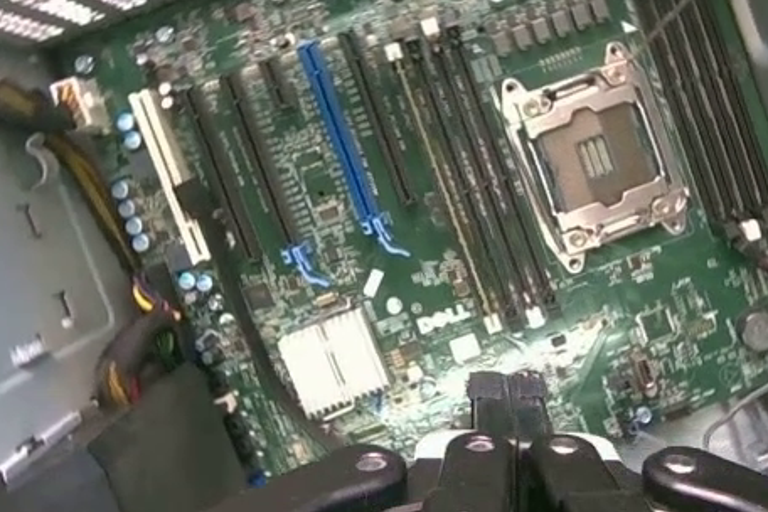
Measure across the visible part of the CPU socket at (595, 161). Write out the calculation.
Actual size ≈ 8.4 cm
Endpoints: (567, 80), (623, 237)
Size in the image = sqrt((623 - 567)^2 + (237 - 80)^2) = 167 px
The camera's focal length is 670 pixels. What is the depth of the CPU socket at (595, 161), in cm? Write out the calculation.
Depth = focal length * actual size / size in the image = 670 * 8.4 / 167 = 33.7 cm
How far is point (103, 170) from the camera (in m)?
0.323
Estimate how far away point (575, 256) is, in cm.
33.6
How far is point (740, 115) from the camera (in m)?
0.336
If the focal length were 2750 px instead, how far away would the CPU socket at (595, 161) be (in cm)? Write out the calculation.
Depth = focal length * actual size / size in the image = 2750 * 8.4 / 167 = 138.3 cm
